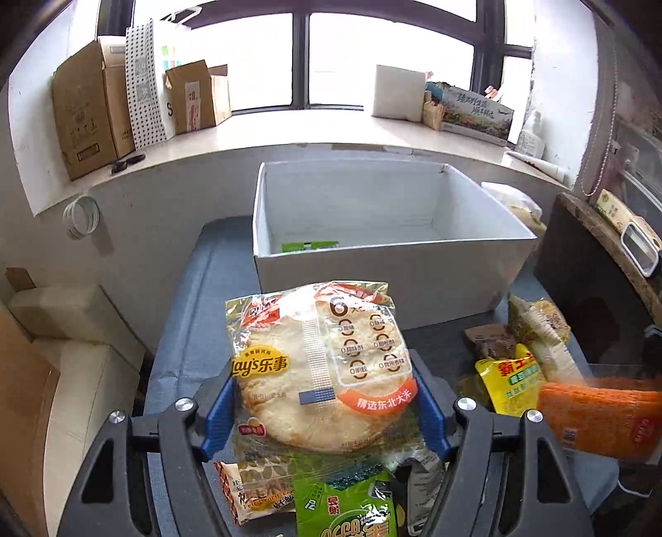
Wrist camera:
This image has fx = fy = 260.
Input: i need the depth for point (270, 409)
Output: Depth: 8.4 cm.
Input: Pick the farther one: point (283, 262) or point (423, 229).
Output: Point (423, 229) is farther.
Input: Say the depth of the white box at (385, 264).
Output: Approximately 18.9 cm.
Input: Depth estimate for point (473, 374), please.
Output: It's 22.9 cm away.
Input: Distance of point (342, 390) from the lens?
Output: The depth is 8.8 cm.
